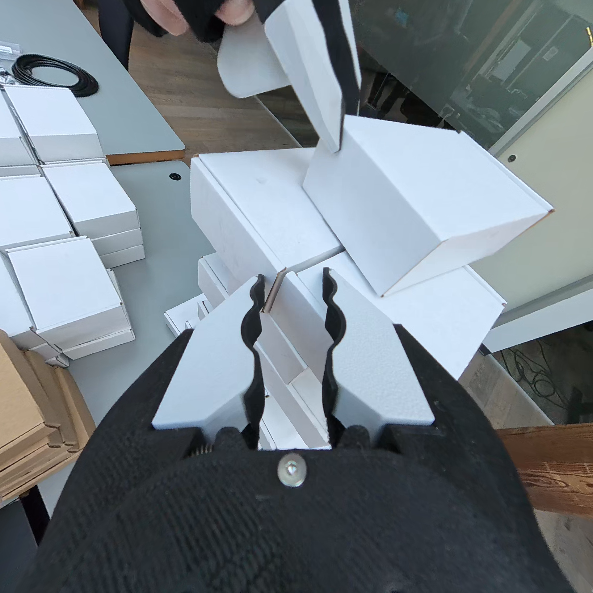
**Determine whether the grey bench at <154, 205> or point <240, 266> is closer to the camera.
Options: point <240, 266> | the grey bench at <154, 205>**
point <240, 266>

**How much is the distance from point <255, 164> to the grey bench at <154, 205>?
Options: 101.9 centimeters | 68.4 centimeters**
68.4 centimeters

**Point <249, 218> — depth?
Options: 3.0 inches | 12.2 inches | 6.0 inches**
6.0 inches

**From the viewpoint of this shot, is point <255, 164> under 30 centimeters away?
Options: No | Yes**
Yes

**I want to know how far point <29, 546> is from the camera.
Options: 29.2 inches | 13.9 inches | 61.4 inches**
13.9 inches

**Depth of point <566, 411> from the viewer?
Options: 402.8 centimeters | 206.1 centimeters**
206.1 centimeters

